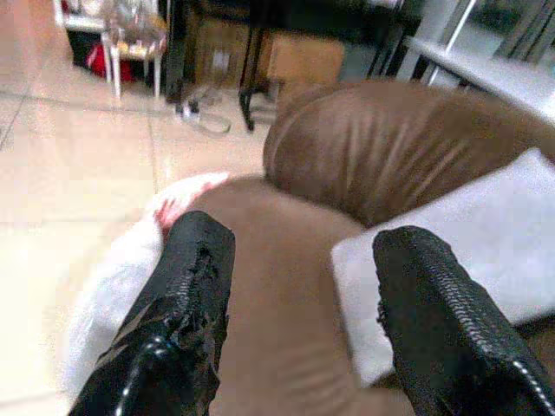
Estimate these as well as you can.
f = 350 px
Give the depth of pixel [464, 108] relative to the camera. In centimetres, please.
Approx. 75.6 cm.
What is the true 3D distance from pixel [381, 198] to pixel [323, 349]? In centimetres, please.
Approx. 39.7 cm.
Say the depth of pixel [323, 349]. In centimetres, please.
Approx. 55.5 cm.
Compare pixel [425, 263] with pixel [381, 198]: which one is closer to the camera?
Pixel [425, 263].
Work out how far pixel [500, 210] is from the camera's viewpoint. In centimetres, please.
Approx. 51.3 cm.
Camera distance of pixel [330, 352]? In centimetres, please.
Approx. 55.4 cm.
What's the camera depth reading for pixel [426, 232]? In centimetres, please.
Approx. 8.9 cm.
